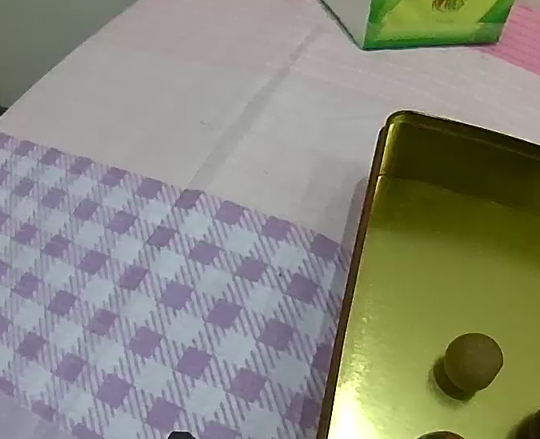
<question>Depth reading at the table @ (110, 301)?
A) 0.221 m
B) 0.138 m</question>
<answer>A) 0.221 m</answer>
<question>What's the depth of the surface at (38, 145) in this frame?
A) 0.075 m
B) 0.038 m
C) 0.148 m
D) 0.291 m</question>
<answer>D) 0.291 m</answer>
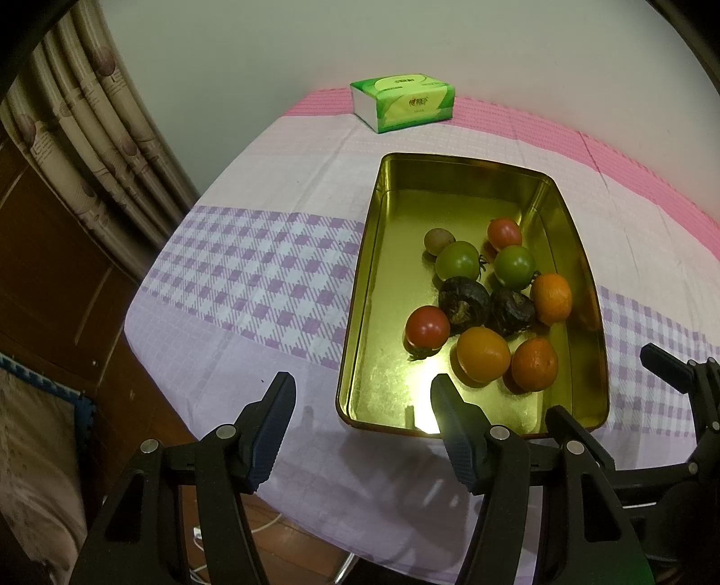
<question>Depth reading at the green tissue pack @ (402, 101)?
A) 0.301 m
B) 0.200 m</question>
<answer>A) 0.301 m</answer>
<question>What's the depth of the gold metal tray @ (454, 178) in this frame?
A) 0.244 m
B) 0.477 m</question>
<answer>A) 0.244 m</answer>
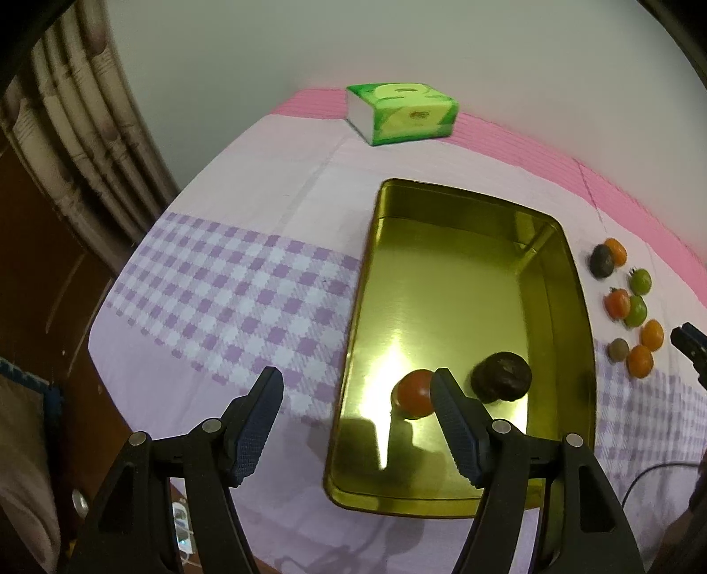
<question>Depth reading at the surface at (316, 492)?
A) 0.265 m
B) 0.139 m
C) 0.506 m</question>
<answer>B) 0.139 m</answer>
<question>What's the depth of the surface at (508, 322) in this frame?
A) 0.127 m
B) 0.483 m
C) 0.310 m
D) 0.198 m</question>
<answer>D) 0.198 m</answer>
